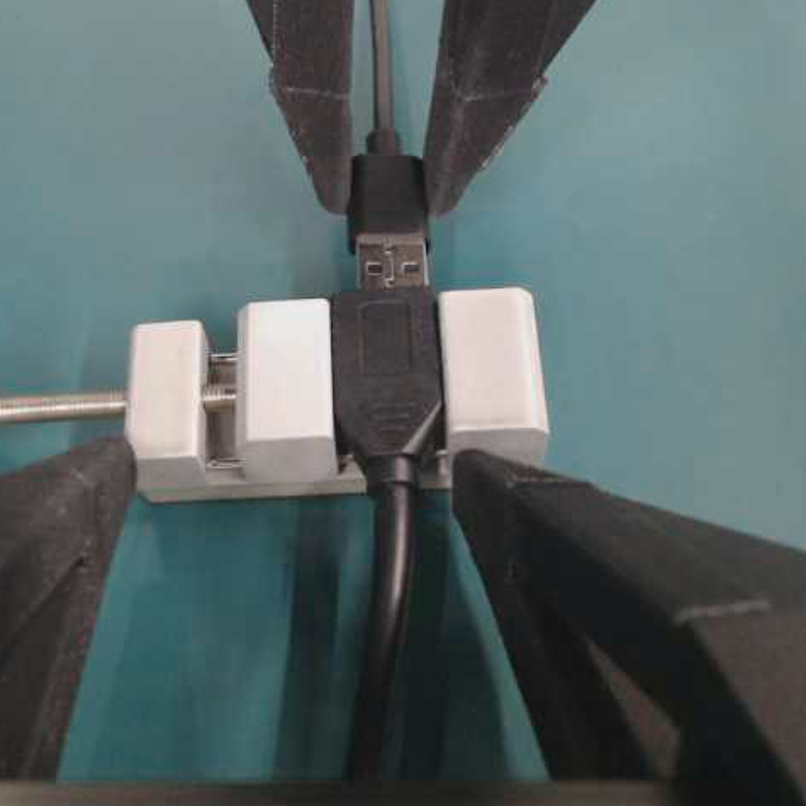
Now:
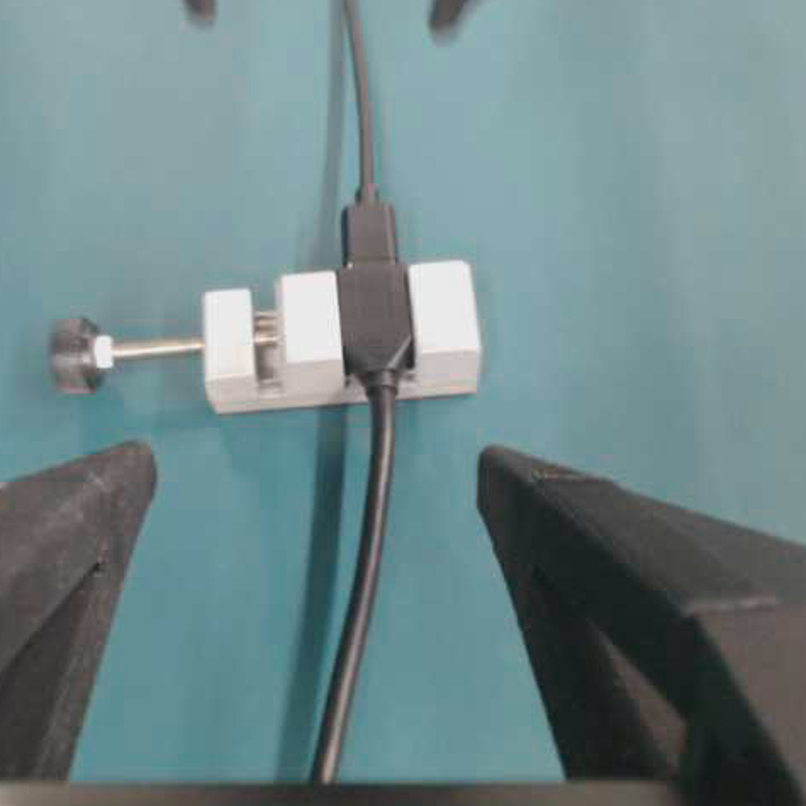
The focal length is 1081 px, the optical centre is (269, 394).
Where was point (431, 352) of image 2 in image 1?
[470, 428]
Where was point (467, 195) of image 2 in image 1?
[521, 189]
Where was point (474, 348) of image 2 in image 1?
[534, 426]
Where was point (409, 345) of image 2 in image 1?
[438, 416]
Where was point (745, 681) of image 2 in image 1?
on the gripper
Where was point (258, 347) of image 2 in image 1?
[209, 410]
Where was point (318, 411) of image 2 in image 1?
[297, 505]
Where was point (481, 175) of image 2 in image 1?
[540, 160]
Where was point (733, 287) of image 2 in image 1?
out of view
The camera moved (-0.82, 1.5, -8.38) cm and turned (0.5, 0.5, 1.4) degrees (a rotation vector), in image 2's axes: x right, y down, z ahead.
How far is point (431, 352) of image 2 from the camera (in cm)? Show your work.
In image 1: (470, 428)
Lens distortion: small
With the camera's turn undone = (470, 428) rotated by (-0.5, -0.5, -1.4) degrees = (461, 433)
Disparity in y = 433 - 352 = 81 px
Pixels from centre = 433 - 394 = 39 px
Depth = (focal length × move down - pixels from centre × move ahead) / disparity = (1081 × 1.5 - 39 × (-8.38)) / 81 = (1621.5 - (-326.82)) / 81 = 1948.32 / 81 = 24.1 cm
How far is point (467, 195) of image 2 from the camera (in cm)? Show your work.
In image 1: (521, 189)
Lens distortion: small
With the camera's turn undone = (521, 189) rotated by (-0.5, -0.5, -1.4) degrees = (506, 193)
Disparity in x = 506 - 467 = 39 px
Pixels from centre = 506 - 269 = 237 px
Depth = (focal length × move right - pixels from centre × move ahead) / disparity = (1081 × (-0.82) - 237 × (-8.38)) / 39 = (-886.42 - (-1986.06)) / 39 = 1099.64 / 39 = 28.2 cm
